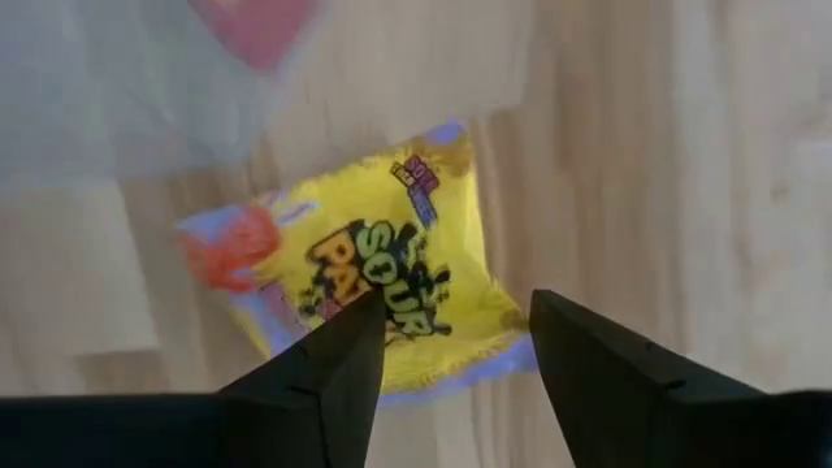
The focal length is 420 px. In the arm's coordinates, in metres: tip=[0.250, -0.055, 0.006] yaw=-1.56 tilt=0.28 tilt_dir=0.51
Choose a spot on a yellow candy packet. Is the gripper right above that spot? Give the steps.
Yellow candy packet: at (371, 281)
Going straight down, the gripper lands at: (465, 301)
Error right in the image ~ -0.025 m
Error up in the image ~ 0.005 m
Image right, in the arm's axes = (cos(yaw), sin(yaw)) = (cos(-1.56), sin(-1.56)) = (0.011, -1.000)
Image up, in the arm's axes = (-sin(yaw), cos(yaw)) = (1.000, 0.011)
Move = error right * image right + error up * image up = -0.025 * (0.011, -1.000) + 0.005 * (1.000, 0.011) = (0.005, 0.025) m
Target = tip + move = (0.250, -0.055) + (0.005, 0.025) = (0.255, -0.030) m
Distance to move = sqrt(0.005**2 + 0.025**2) = 0.025 m
Lined up (within 0.02 m)? 0.025 >= 0.02, so no
